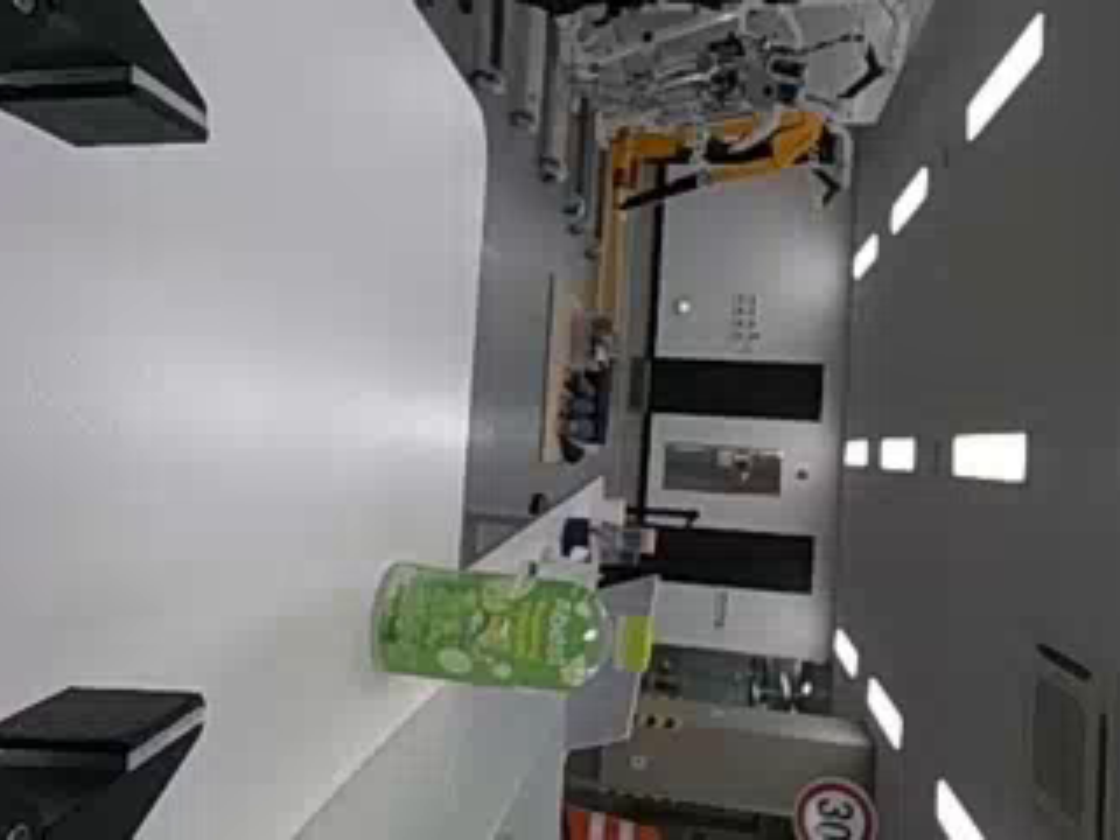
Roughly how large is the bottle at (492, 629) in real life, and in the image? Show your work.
Actual span ≈ 15.1 cm
Opposite edges: (377, 617), (649, 646)
Span in pixels = sqrt((649 - 377)^2 + (646 - 617)^2) = 274 px
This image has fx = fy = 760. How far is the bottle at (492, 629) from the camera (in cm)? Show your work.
Distance = focal length * actual span / span in pixels = 760 * 15.1 / 274 = 41.9 cm
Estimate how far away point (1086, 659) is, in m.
3.444
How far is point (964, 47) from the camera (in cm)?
584.6
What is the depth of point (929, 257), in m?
6.437
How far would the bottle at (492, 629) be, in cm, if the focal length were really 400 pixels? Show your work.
Distance = focal length * actual span / span in pixels = 400 * 15.1 / 274 = 22.0 cm
